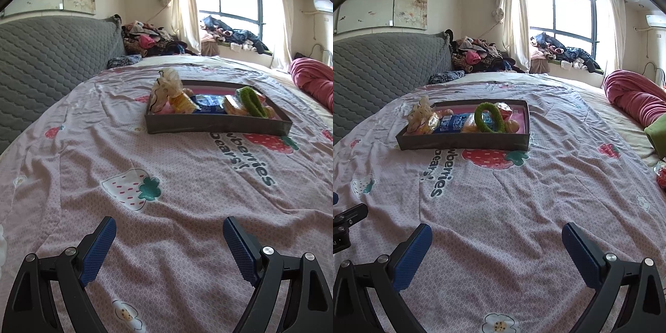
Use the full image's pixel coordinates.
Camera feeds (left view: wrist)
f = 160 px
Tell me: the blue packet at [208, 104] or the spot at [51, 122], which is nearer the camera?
The blue packet at [208, 104], it seems.
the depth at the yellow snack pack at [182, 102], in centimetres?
Its depth is about 28.8 cm.
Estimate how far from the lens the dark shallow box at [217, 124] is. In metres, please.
Its depth is about 0.265 m.
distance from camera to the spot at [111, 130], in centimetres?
Close to 28.7 cm.
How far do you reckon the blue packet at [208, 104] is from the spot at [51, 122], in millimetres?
Around 411 mm.
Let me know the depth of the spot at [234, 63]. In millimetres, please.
The camera is 1002 mm from the spot at [234, 63].
